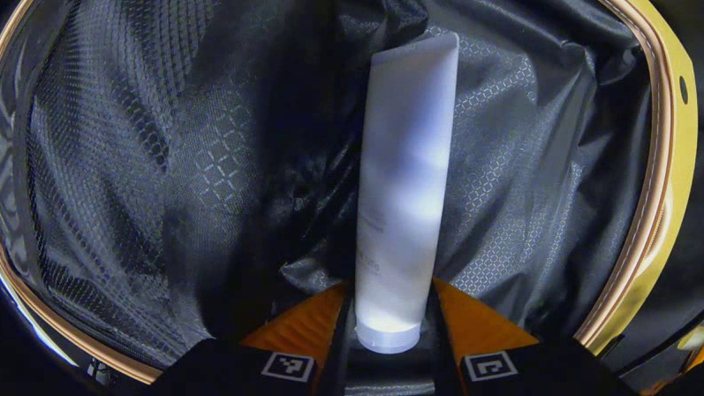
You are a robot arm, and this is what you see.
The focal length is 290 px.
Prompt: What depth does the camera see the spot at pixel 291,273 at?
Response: 140 mm

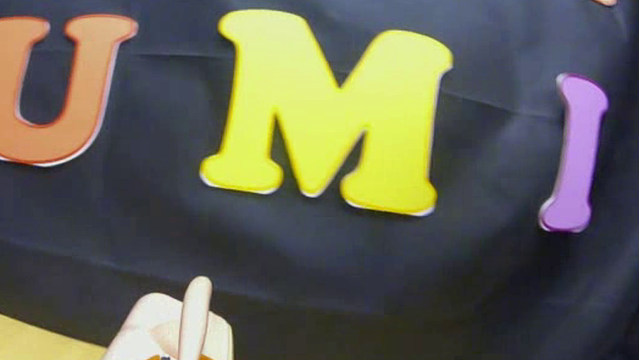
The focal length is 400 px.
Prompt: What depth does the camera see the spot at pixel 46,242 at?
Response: 476 mm

